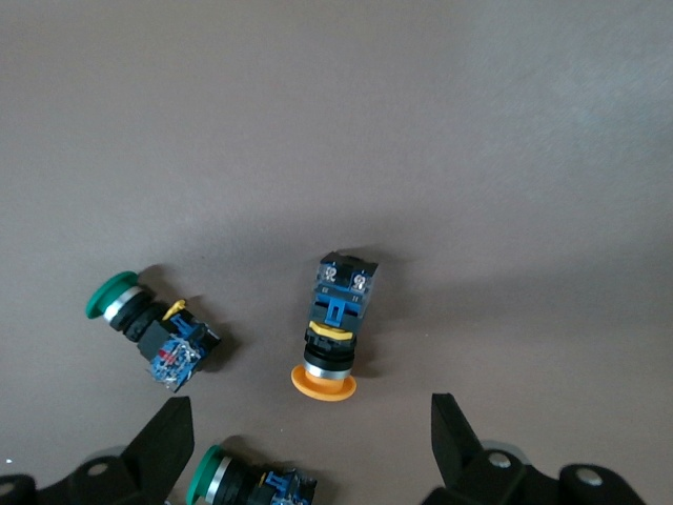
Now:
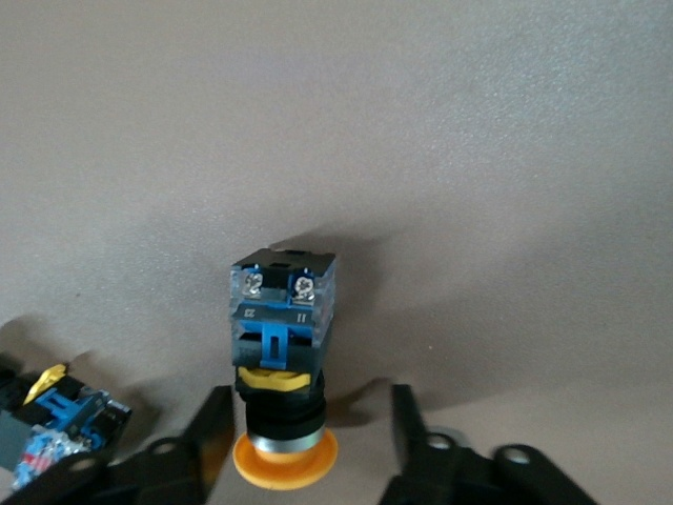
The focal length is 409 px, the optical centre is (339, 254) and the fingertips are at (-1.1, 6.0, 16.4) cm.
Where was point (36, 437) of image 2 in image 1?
[170, 340]
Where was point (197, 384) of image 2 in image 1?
[268, 330]
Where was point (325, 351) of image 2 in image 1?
[361, 323]
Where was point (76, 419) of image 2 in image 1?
[192, 335]
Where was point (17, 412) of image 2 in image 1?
[161, 323]
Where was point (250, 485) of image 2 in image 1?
[301, 393]
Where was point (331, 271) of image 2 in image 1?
[375, 274]
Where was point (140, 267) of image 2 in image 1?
[248, 247]
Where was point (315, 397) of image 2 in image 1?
[352, 348]
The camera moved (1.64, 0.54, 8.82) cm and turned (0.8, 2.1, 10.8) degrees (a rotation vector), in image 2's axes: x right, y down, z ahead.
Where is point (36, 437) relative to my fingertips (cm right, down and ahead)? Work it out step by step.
Match in image 1: (170, 340)
Lens distortion: small
With the camera's turn undone = (170, 340) rotated by (-0.8, -2.1, -10.8) degrees = (172, 379)
Parallax in x = 172 - 36 = 136 px
Pixels from centre = 172 - 339 = -167 px
Depth = (focal length · move right - pixels from centre · move ahead) / parallax = (409 · 1.64 - (-167) · 8.82) / 136 = (670.76 - (-1472.94)) / 136 = 2143.7 / 136 = 15.8 cm
Right of the camera ≈ -11.9 cm
Down from the camera ≈ 7.1 cm
From the fingertips = (right, down, depth) - fingertips = (-11.9, 7.1, 15.8) - (-1.1, 6.0, 16.4) = (-10.8, 1.1, -0.6) cm
Is that point where the fingertips would close? no
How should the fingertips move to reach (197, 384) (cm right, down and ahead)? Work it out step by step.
Match in image 1: (268, 330)
Lens distortion: small
With the camera's turn undone = (268, 330) rotated by (-0.8, -2.1, -10.8) degrees = (269, 350)
Parallax in x = 269 - 197 = 72 px
Pixels from centre = 269 - 339 = -70 px
Depth = (focal length · move right - pixels from centre · move ahead) / parallax = (409 · 1.64 - (-70) · 8.82) / 72 = (670.76 - (-617.4)) / 72 = 1288.16 / 72 = 17.9 cm
Right of the camera = (x - centre x) · depth / focal length = (197 - 339) · 17.9 / 409 = -6.2 cm
Down from the camera = (y - centre y) · depth / focal length = (384 - 254) · 17.9 / 409 = 5.7 cm
From the fingertips = (right, down, depth) - fingertips = (-6.2, 5.7, 17.9) - (-1.1, 6.0, 16.4) = (-5.1, -0.3, 1.5) cm
Is that point where the fingertips would close? no
